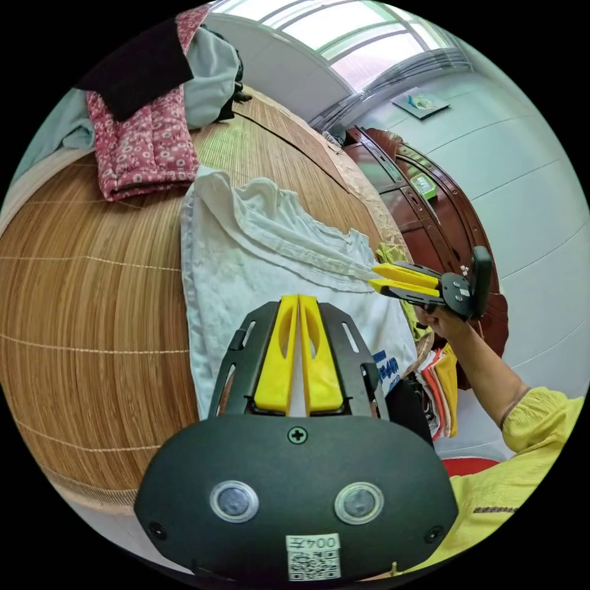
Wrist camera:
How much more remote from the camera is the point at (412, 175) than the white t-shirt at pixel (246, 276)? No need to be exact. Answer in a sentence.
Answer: How much farther the point at (412, 175) is than the white t-shirt at pixel (246, 276) from the camera: 870 millimeters.
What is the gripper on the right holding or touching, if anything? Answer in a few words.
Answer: The edge of a white shirt
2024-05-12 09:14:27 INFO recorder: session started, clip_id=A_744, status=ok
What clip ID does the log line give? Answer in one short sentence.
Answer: The clip ID is A_744.
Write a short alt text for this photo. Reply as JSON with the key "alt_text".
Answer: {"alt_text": "Fisheye view of a person using handheld grippers with yellow jaws to handle clothing on a bed"}
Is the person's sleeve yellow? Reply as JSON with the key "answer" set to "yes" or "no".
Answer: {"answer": "yes"}
